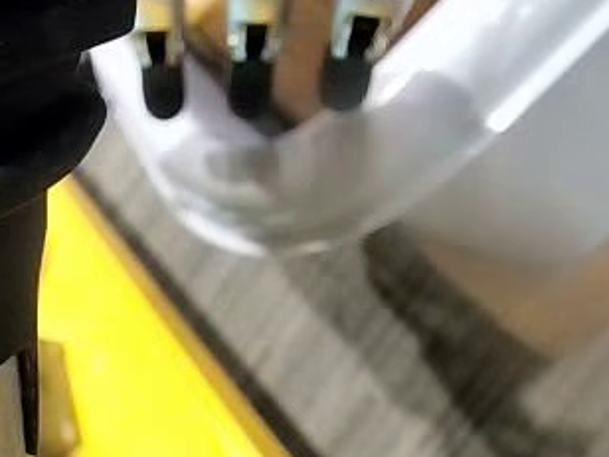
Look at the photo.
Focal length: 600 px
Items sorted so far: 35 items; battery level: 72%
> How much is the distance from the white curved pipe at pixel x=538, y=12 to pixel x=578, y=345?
47.5cm.
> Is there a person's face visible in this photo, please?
No, there isn't.
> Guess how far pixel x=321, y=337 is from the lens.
67.8cm.
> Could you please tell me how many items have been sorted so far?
35 items
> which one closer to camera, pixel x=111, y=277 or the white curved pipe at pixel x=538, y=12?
The white curved pipe at pixel x=538, y=12.
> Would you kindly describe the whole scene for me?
A pale, shiny, curved object fills much of the upper part of the view, with three dark-tipped metallic prongs in front of it. A bright yellow surface is at the lower left, beside a blurry grey, striped-looking surface. Black parts are visible along the left edge, and the background is out of focus.
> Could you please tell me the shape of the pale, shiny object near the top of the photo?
Curved, like a U
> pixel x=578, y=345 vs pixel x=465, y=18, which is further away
Pixel x=578, y=345.
